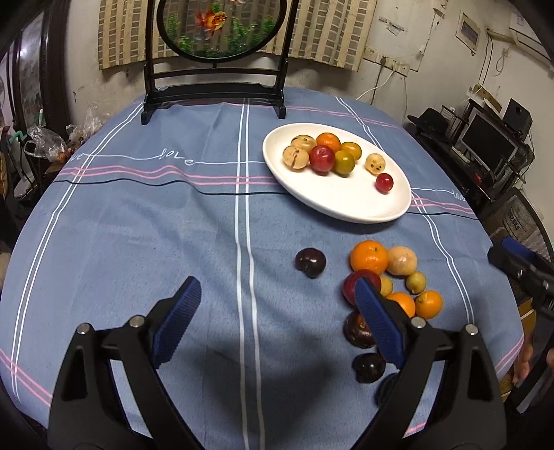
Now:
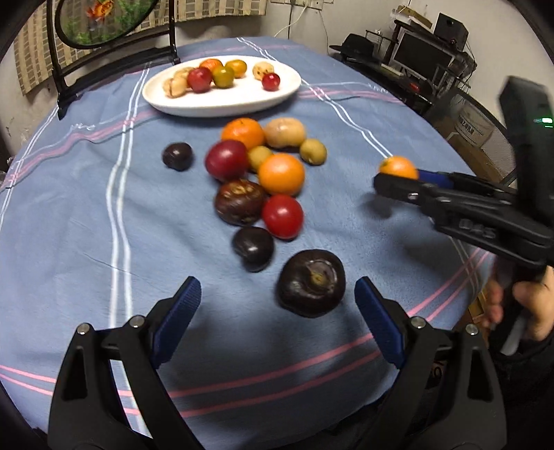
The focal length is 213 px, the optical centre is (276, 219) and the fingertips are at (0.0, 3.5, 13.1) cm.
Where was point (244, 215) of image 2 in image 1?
[370, 343]
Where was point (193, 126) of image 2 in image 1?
[317, 221]
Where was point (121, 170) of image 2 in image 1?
[247, 258]
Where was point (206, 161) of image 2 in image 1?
[345, 284]
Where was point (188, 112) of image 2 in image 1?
[313, 204]
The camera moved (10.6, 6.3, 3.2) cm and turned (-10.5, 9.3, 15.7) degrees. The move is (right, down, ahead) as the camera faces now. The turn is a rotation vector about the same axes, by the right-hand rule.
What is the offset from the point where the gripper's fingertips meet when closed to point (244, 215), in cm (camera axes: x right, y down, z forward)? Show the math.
Same point in image 1: (370, 343)
Lens distortion: too large to triangulate
Estimated depth ≈ 15.6 cm
Right of the camera = (x − centre x) × depth ÷ focal length = (244 − 276) × 15.6 ÷ 213 = -2.3 cm
Down from the camera = (y − centre y) × depth ÷ focal length = (215 − 219) × 15.6 ÷ 213 = -0.3 cm
Offset = (right, down, depth) − fingertips = (-2.3, -0.3, 15.6) − (0.0, 3.5, 13.1) = (-2.3, -3.8, 2.5) cm
Between the fingers? no
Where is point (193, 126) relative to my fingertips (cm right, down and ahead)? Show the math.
Same point in image 1: (317, 221)
Lens distortion: too large to triangulate
Estimated depth ≈ 23.5 cm
Right of the camera ≈ -10.4 cm
Down from the camera ≈ -11.7 cm
Offset = (right, down, depth) − fingertips = (-10.4, -11.7, 23.5) − (0.0, 3.5, 13.1) = (-10.4, -15.2, 10.4) cm
Between the fingers? no
